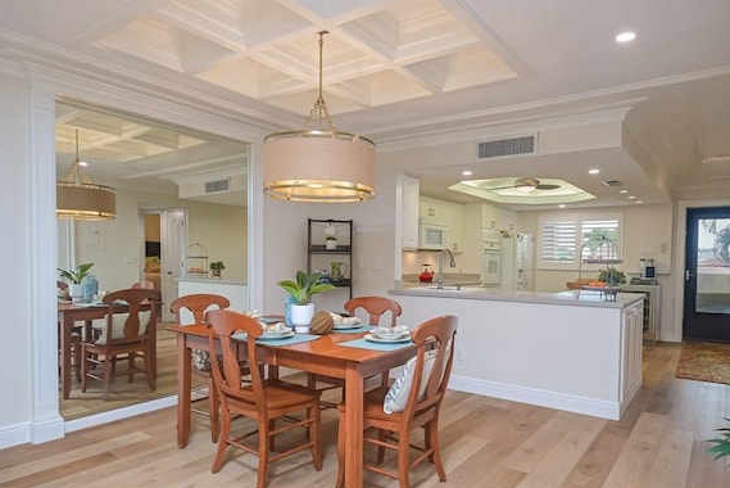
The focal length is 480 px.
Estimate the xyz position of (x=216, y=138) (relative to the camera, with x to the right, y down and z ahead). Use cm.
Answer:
(-134, -95, 437)

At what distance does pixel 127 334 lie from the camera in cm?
399

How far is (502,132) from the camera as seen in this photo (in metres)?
4.27

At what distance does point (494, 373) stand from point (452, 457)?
1.50m

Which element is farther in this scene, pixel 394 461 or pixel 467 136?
pixel 467 136

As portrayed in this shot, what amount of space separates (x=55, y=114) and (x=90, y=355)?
185 cm

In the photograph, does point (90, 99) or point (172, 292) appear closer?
point (90, 99)

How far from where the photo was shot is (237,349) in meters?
2.88

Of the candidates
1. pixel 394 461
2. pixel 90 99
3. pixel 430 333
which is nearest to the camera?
pixel 430 333

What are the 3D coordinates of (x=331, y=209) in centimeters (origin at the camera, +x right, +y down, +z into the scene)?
(-37, -38, 537)

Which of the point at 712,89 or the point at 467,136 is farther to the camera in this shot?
the point at 467,136

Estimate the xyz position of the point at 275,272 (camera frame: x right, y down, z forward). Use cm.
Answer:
(-90, 29, 481)

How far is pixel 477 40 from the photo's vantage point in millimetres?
2751

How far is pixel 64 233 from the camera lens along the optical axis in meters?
3.41

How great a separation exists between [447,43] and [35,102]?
8.78 feet

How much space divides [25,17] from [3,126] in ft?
2.63

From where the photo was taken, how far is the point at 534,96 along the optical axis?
142 inches

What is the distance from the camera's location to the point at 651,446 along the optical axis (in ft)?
10.5

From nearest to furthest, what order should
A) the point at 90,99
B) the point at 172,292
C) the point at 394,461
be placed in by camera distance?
the point at 394,461
the point at 90,99
the point at 172,292

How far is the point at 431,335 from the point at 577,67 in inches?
79.7

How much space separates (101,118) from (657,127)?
180 inches

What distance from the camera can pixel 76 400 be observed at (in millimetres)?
3614

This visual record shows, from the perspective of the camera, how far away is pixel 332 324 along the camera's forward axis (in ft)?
10.2
